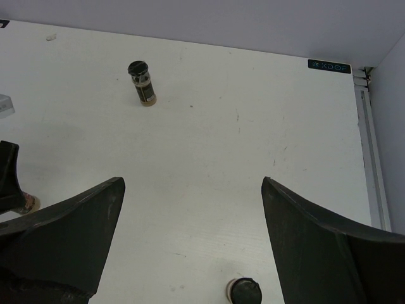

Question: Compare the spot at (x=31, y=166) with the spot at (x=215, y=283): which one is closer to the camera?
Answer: spot at (x=215, y=283)

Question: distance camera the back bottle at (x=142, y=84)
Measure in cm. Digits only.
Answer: 52.2

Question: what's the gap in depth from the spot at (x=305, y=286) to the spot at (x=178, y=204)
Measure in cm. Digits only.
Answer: 39.1

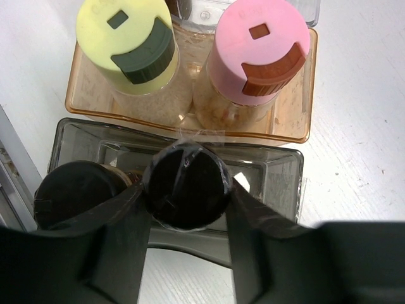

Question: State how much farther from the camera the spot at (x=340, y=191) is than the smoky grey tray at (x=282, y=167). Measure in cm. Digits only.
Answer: 3.8

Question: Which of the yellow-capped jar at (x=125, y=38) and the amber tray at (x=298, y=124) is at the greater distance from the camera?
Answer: amber tray

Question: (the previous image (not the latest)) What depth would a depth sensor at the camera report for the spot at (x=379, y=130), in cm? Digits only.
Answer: 58.2

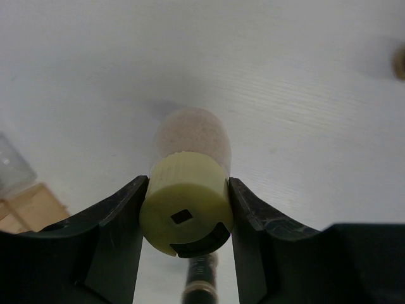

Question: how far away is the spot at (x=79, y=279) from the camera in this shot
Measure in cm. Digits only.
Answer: 6.6

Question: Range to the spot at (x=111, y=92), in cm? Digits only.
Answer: 28.9

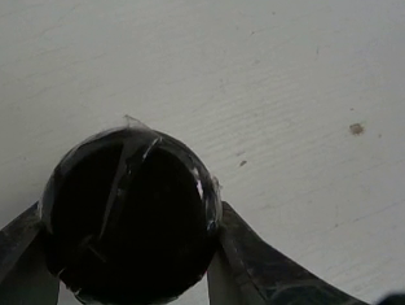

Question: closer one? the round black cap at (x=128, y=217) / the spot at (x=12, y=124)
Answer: round black cap at (x=128, y=217)

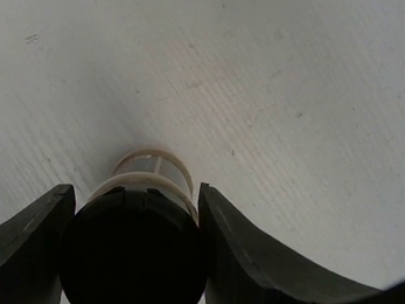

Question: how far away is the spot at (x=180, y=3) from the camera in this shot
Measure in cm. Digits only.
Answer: 22.1

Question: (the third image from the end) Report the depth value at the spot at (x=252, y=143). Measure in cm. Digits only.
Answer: 29.0

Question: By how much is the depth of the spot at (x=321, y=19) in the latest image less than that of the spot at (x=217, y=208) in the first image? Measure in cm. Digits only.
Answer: 24.4

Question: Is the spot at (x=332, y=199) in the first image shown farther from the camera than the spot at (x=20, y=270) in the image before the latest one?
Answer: yes

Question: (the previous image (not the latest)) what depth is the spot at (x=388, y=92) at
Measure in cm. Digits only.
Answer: 24.2

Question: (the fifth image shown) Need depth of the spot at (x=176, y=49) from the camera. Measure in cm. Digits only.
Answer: 22.4

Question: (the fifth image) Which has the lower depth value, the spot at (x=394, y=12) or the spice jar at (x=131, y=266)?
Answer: spice jar at (x=131, y=266)

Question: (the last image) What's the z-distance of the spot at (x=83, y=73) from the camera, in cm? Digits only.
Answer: 22.0

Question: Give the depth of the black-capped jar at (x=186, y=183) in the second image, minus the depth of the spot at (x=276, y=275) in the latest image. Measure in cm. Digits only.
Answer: 3.4

